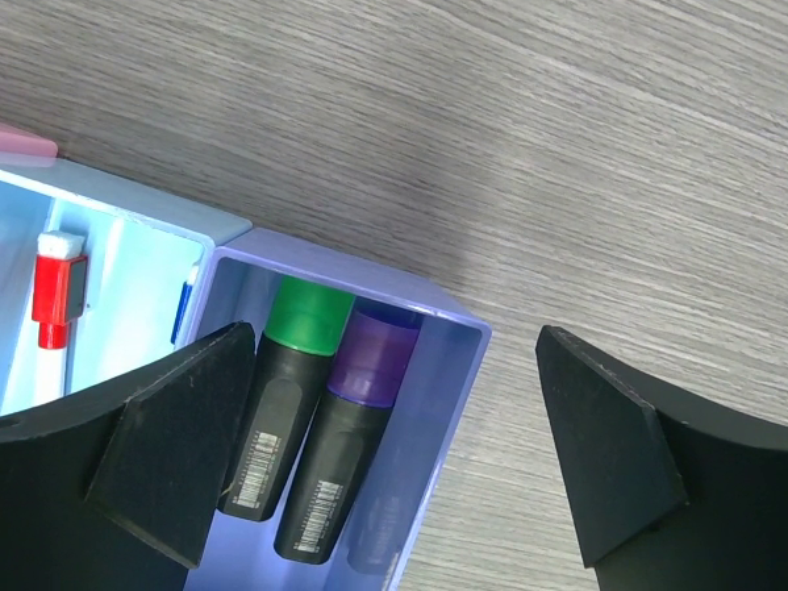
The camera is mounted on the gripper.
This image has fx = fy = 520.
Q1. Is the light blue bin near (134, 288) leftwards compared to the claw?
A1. Yep.

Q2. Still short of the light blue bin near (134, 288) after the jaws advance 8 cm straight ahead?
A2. Nope.

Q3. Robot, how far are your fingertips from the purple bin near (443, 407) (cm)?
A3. 2.5 cm.

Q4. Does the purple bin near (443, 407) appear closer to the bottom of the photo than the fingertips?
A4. Yep.

